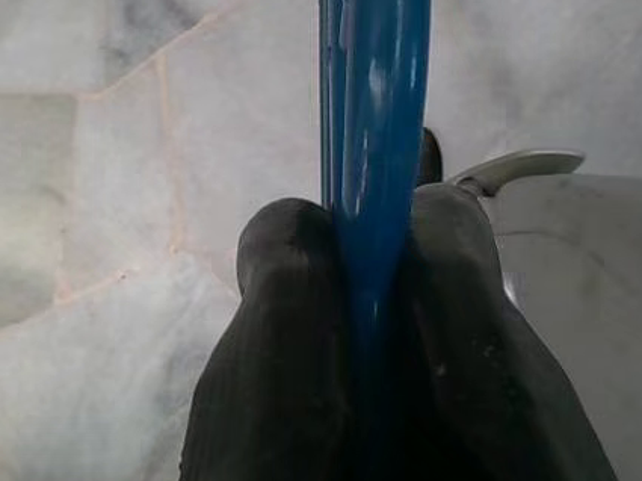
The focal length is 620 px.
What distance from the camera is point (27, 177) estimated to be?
64.3 cm

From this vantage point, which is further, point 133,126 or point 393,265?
point 133,126

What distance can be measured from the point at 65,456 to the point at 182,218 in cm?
31.1

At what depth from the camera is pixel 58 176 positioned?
0.64 metres

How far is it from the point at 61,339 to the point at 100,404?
8.5cm

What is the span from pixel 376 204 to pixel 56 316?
26.83 inches

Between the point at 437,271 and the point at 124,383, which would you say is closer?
the point at 437,271

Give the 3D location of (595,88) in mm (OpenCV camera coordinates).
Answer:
(276, -153, 611)

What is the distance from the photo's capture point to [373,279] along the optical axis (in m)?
0.07

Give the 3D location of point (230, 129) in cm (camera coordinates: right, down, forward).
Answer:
(-9.3, -11.4, 62.2)

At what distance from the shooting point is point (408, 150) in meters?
0.07

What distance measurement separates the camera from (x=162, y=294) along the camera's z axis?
0.67 metres

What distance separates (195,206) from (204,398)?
1.946ft

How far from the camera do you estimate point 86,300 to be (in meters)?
0.67

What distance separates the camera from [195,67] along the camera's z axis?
2.002 ft

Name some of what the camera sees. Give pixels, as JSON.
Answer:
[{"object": "blue hanger", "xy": [376, 35]}]

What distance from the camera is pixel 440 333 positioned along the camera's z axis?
0.06 meters
